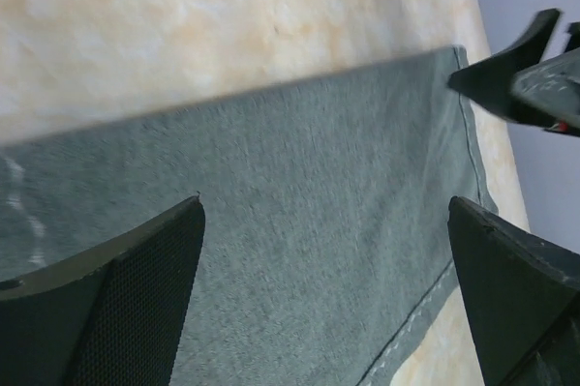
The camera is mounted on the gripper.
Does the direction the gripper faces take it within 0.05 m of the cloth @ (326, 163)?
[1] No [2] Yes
[1] No
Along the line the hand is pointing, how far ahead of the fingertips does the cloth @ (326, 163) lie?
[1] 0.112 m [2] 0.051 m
[1] 0.112 m
